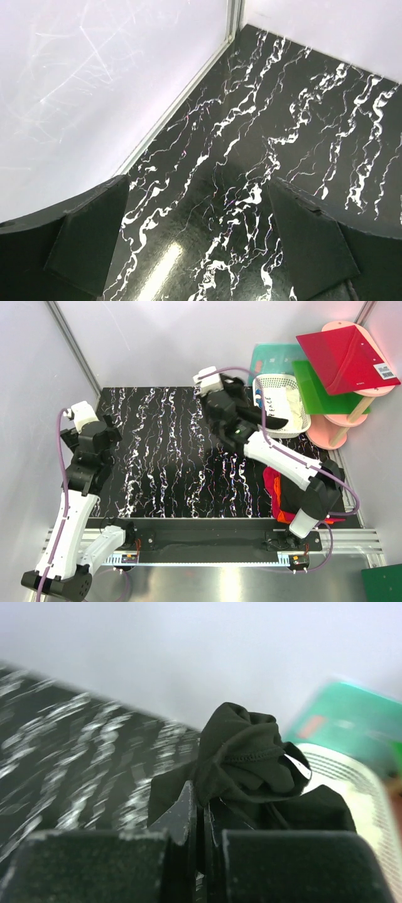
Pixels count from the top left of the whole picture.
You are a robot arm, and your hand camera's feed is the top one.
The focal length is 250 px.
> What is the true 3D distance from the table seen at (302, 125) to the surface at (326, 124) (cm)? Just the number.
5.3
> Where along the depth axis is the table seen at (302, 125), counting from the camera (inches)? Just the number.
20.4
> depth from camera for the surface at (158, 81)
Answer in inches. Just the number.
19.5
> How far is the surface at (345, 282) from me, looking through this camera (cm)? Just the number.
7.6
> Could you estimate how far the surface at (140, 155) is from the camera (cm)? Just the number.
50.2
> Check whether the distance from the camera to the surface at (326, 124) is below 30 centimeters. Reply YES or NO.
NO.
